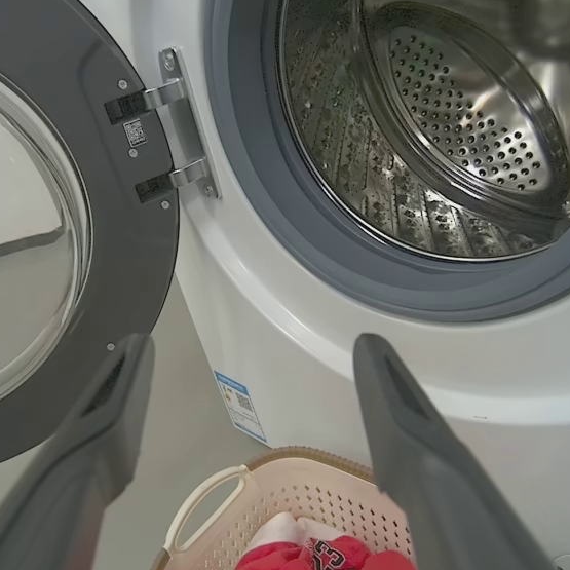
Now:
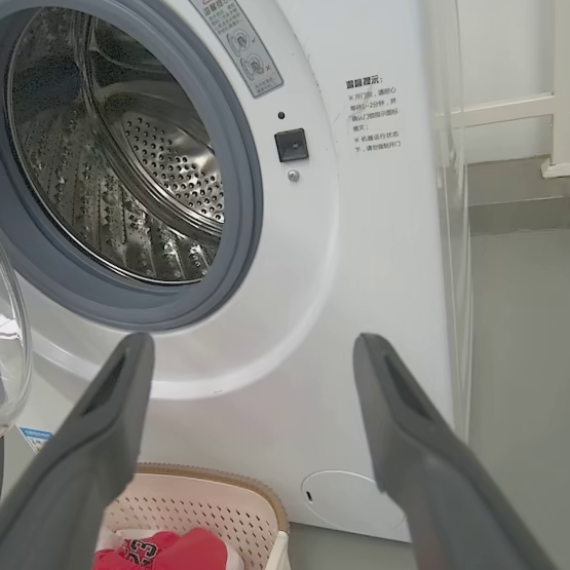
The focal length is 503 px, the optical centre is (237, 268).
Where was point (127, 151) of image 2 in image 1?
[386, 77]
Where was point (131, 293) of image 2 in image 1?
[386, 259]
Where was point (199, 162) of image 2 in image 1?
[478, 100]
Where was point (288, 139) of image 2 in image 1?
out of view
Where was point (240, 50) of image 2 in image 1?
out of view
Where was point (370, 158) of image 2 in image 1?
out of view
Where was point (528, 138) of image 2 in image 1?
out of view
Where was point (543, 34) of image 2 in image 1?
out of view
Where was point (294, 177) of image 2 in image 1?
out of view
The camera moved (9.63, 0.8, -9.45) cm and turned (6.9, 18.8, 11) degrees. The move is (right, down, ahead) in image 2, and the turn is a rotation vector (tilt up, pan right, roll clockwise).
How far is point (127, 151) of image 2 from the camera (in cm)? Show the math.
Match in image 1: (386, 77)
Lens distortion: small
With the camera's turn undone = (386, 77) rotated by (-6.9, -18.8, -11) degrees = (185, 140)
Shift in x = 185 - 127 = 58 px
Pixels from centre = 185 - 237 = -52 px
Depth = (focal length * move right - pixels from centre * move ahead) / shift = (503 * 9.63 - (-52) * (-9.45)) / 58 = (4843.89 - 491.4) / 58 = 4352.49 / 58 = 75.0 cm
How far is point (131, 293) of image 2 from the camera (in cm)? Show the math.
Match in image 1: (386, 259)
Lens distortion: small
With the camera's turn undone = (386, 259) rotated by (-6.9, -18.8, -11) degrees = (219, 307)
Shift in x = 219 - 131 = 88 px
Pixels from centre = 219 - 237 = -18 px
Depth = (focal length * move right - pixels from centre * move ahead) / shift = (503 * 9.63 - (-18) * (-9.45)) / 88 = (4843.89 - 170.1) / 88 = 4673.79 / 88 = 53.1 cm
